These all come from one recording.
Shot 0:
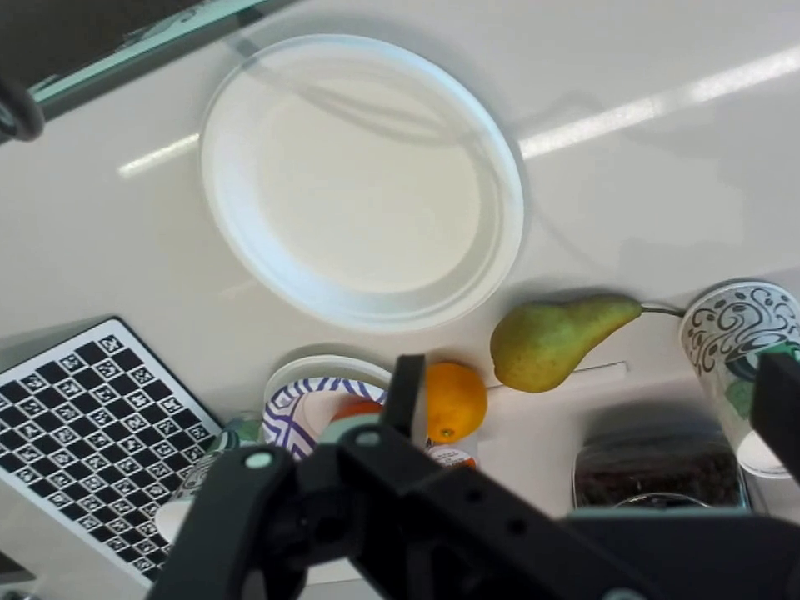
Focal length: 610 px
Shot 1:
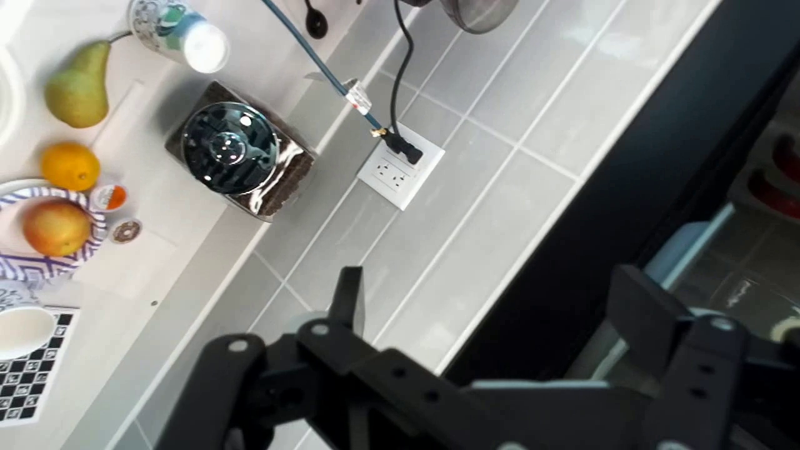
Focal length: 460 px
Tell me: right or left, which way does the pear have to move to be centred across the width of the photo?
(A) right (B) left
A
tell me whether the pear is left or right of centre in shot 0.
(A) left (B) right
B
